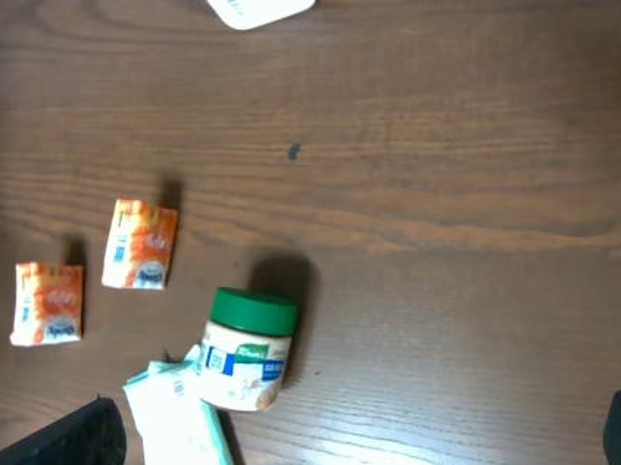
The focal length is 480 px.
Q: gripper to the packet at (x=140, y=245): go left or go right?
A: Left
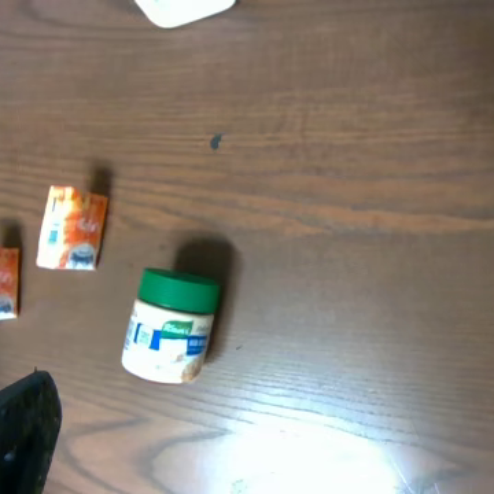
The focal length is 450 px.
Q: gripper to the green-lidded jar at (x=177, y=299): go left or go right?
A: Left
